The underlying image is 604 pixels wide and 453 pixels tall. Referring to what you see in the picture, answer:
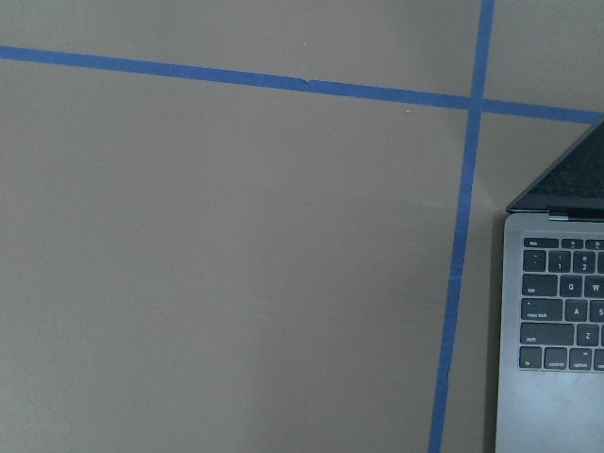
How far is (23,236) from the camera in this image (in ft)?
1.16

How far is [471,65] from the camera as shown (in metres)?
0.34

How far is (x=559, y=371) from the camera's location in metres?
0.34

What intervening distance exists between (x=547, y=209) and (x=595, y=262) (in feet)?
0.18

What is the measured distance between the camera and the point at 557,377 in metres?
0.34

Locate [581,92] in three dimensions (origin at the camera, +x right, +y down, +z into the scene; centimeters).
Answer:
(22.1, -10.7, 34.4)

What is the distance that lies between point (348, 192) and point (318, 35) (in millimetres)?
126

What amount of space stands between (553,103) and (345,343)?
25.1cm

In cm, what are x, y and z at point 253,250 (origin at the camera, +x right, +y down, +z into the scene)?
(-3.9, 1.8, 35.1)

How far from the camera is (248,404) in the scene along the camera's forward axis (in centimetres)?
35.3

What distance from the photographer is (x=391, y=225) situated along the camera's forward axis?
1.143 feet

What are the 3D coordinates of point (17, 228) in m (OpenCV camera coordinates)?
(-0.230, 0.000, 0.353)

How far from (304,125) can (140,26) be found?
0.15 metres

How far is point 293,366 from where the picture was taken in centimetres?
35.2

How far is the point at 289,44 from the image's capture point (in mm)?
347

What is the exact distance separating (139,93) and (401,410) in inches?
12.93

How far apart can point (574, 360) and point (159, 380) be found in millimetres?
326

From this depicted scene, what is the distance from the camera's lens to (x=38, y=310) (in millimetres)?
354
